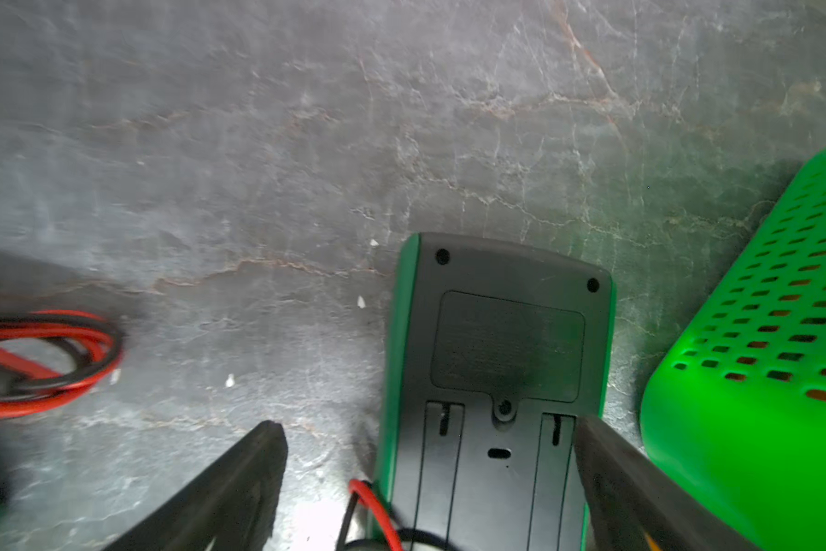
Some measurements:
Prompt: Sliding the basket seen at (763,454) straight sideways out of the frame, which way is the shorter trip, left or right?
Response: Right

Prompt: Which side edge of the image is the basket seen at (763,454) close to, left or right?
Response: Right

